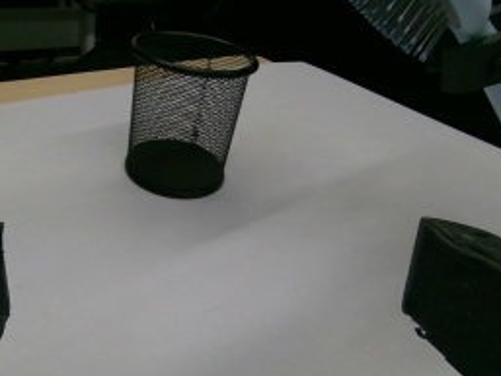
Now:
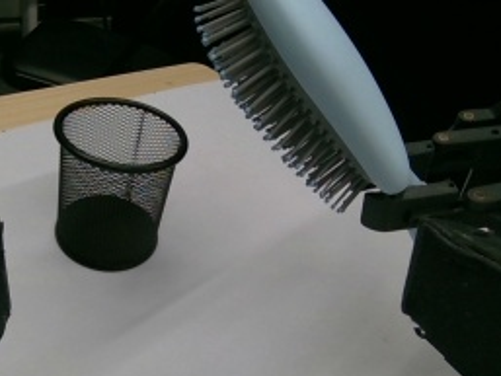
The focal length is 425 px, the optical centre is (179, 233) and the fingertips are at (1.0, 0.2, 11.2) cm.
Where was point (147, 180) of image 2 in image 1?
[220, 89]
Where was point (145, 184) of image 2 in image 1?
[218, 95]
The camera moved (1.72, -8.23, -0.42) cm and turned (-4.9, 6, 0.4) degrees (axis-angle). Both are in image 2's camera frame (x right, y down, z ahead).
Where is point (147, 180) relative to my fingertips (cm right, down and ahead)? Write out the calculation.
Same point in image 1: (220, 89)
Lens distortion: small
Without the rotation = (220, 89) rotated by (4.9, -6, -0.4) degrees = (175, 48)
Parallax in y = 48 - 180 = -132 px
Pixels from centre = 48 - 233 = -185 px
Depth = (focal length * move down - pixels from centre * move ahead) / parallax = (425 * (-8.23) - (-185) * (-0.42)) / (-132) = (-3497.75 - 77.7) / (-132) = -3575.45 / (-132) = 27.1 cm
Right of the camera = (x - centre x) * depth / focal length = (147 - 179) * 27.1 / 425 = -2.0 cm
Down from the camera = (y - centre y) * depth / focal length = (180 - 233) * 27.1 / 425 = -3.4 cm
From the fingertips = (right, down, depth) - fingertips = (-2.0, -3.4, 27.1) - (1.0, 0.2, 11.2) = (-3.0, -3.6, 15.9) cm
If I closed now, would that point be between the fingertips? no
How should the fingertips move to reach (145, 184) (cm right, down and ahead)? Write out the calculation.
Same point in image 1: (218, 95)
Lens distortion: small
Without the rotation = (218, 95) rotated by (4.9, -6, -0.4) degrees = (173, 54)
Parallax in y = 54 - 184 = -130 px
Pixels from centre = 54 - 233 = -179 px
Depth = (focal length * move down - pixels from centre * move ahead) / parallax = (425 * (-8.23) - (-179) * (-0.42)) / (-130) = (-3497.75 - 75.18) / (-130) = -3572.93 / (-130) = 27.5 cm
Right of the camera = (x - centre x) * depth / focal length = (145 - 179) * 27.5 / 425 = -2.2 cm
Down from the camera = (y - centre y) * depth / focal length = (184 - 233) * 27.5 / 425 = -3.2 cm
From the fingertips = (right, down, depth) - fingertips = (-2.2, -3.2, 27.5) - (1.0, 0.2, 11.2) = (-3.2, -3.4, 16.3) cm
If I closed now, would that point be between the fingertips? no
